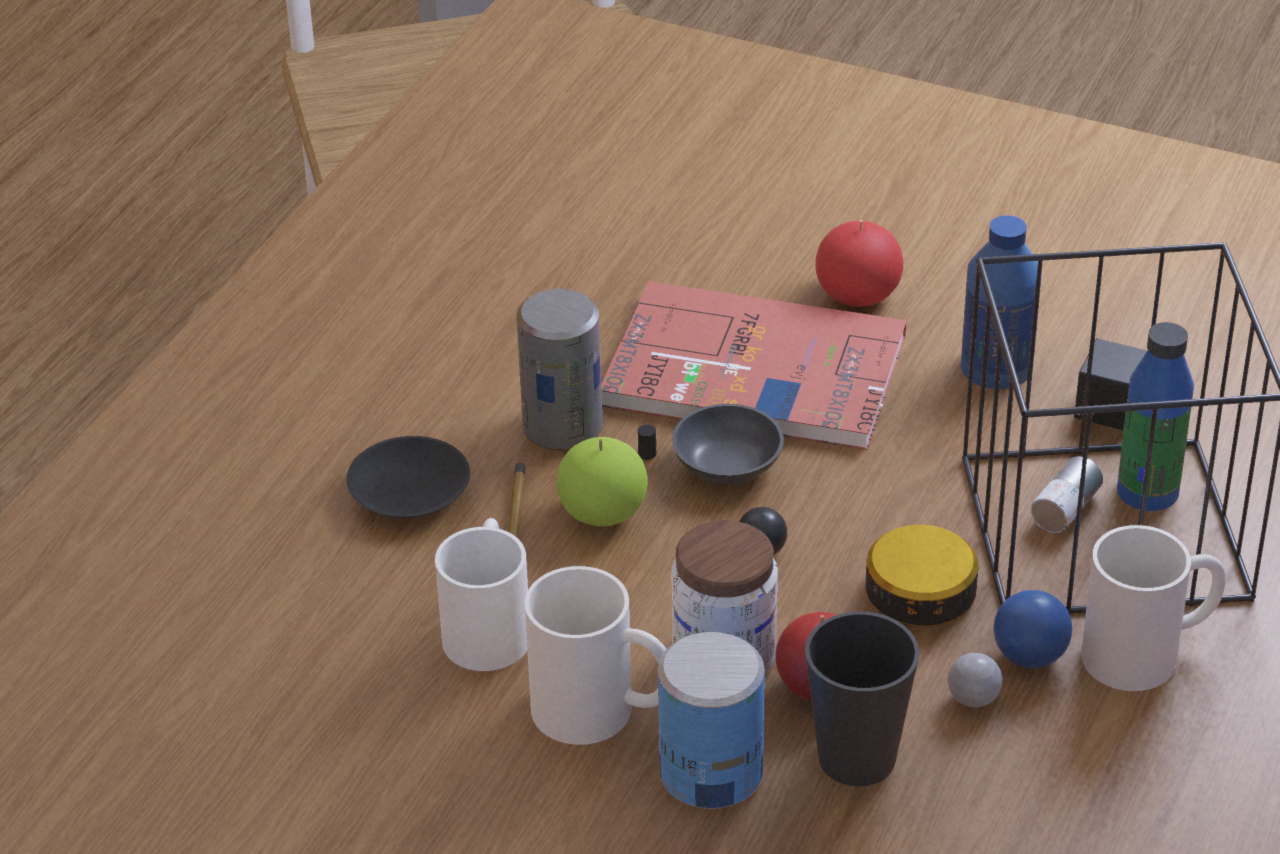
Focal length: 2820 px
Query: Can you tell me which is farther away, the cup near (860, 693) or the cap near (647, 442)?
Result: cap
Query: Can you tell me which is farther away, the mug near (1141, 606) or the point at (1173, 97)?
Result: point at (1173, 97)
Query: At what distance from the camera does the ball near (974, 680) appear, in metres? Number only.
Result: 2.05
